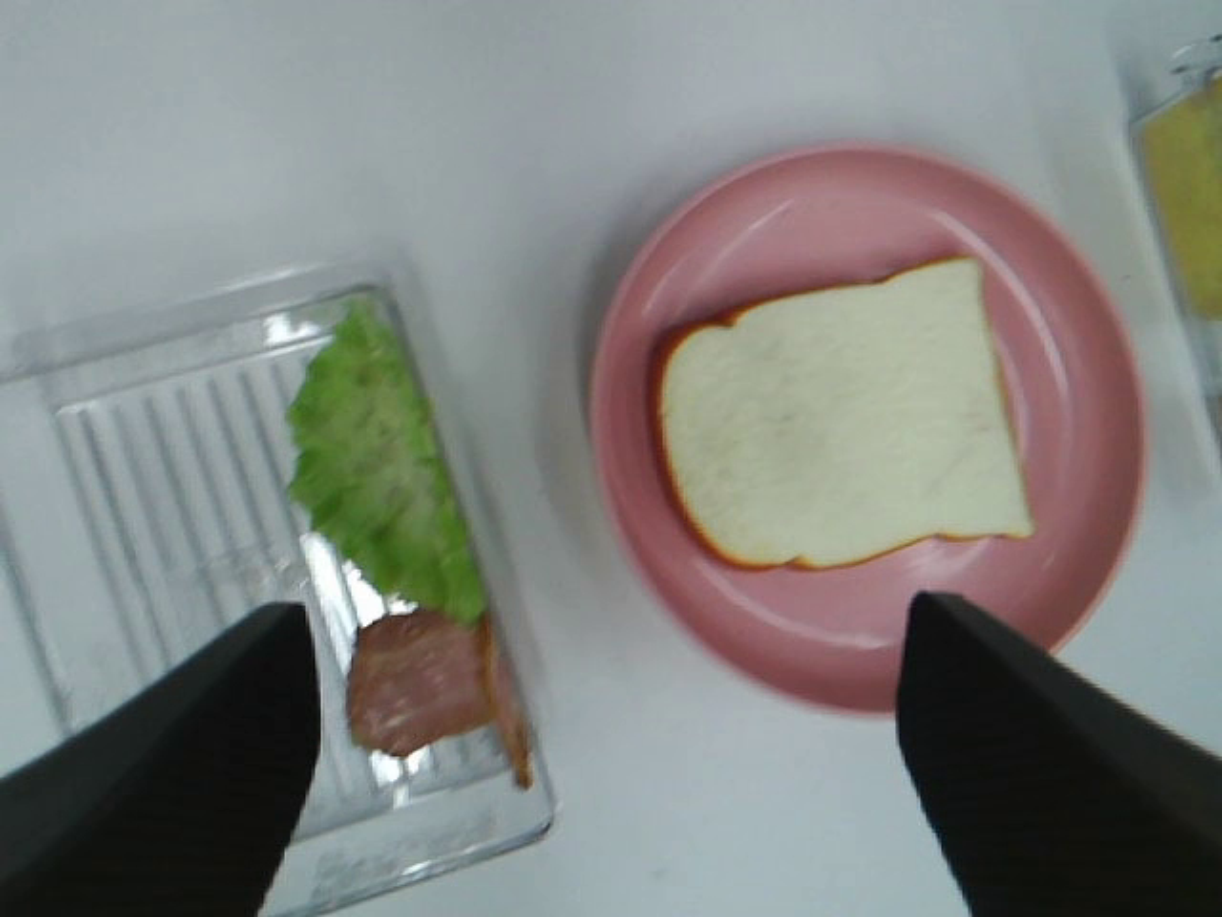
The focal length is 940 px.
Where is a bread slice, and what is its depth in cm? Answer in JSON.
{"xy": [833, 425], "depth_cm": 34.2}
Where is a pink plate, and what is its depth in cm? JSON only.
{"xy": [829, 214], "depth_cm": 36.2}
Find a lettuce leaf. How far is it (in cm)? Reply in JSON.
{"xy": [371, 482], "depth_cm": 33.3}
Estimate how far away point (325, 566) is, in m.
0.339
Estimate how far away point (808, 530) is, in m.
0.340
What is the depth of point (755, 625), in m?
0.351
